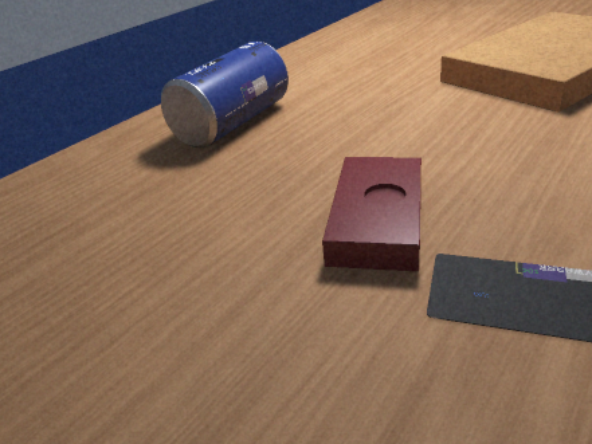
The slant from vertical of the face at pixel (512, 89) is 0°.
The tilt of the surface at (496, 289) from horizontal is 0°.
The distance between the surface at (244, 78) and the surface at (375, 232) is 9.2 inches.
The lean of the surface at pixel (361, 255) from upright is 0°.
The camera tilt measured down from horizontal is 34°.
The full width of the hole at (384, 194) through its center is 1.1 inches.
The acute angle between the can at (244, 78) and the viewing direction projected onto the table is 37°.
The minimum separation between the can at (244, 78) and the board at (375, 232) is 4.9 inches.
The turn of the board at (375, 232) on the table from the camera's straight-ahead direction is 16°.
